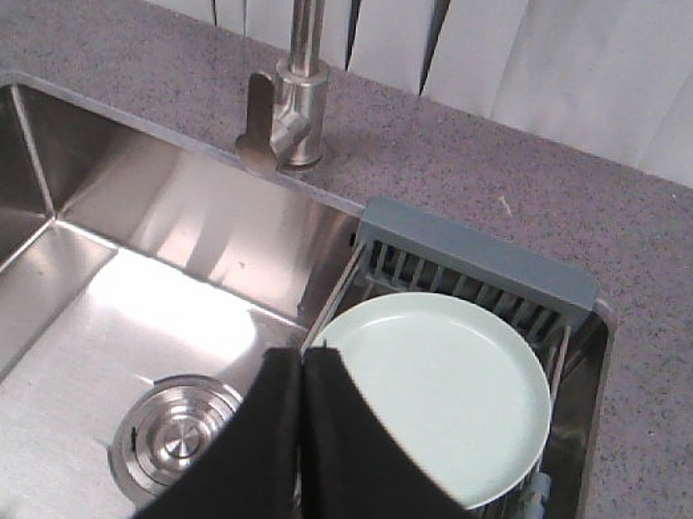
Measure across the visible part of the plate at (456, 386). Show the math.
Real size ~ 17.3 cm
Opposite edges: (381, 296), (528, 472)
Size in pixels = sqrt((528 - 381)**2 + (472 - 296)**2) = 229 px
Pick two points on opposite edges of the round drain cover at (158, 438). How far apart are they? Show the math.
Real size ~ 12.8 cm
Opposite edges: (117, 480), (217, 380)
Size in pixels = sqrt((217 - 117)**2 + (480 - 380)**2) = 141 px
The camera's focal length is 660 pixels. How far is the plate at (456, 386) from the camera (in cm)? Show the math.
Depth = focal length * real size / size in pixels = 660 * 17.3 / 229 = 49.9 cm
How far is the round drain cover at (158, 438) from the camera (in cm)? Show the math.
Depth = focal length * real size / size in pixels = 660 * 12.8 / 141 = 59.9 cm
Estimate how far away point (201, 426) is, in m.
0.63
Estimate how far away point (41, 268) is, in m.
0.73
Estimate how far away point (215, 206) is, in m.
0.64
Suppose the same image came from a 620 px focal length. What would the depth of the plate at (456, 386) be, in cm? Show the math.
Depth = focal length * real size / size in pixels = 620 * 17.3 / 229 = 46.8 cm
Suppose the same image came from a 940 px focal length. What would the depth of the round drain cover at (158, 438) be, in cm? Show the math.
Depth = focal length * real size / size in pixels = 940 * 12.8 / 141 = 85.3 cm
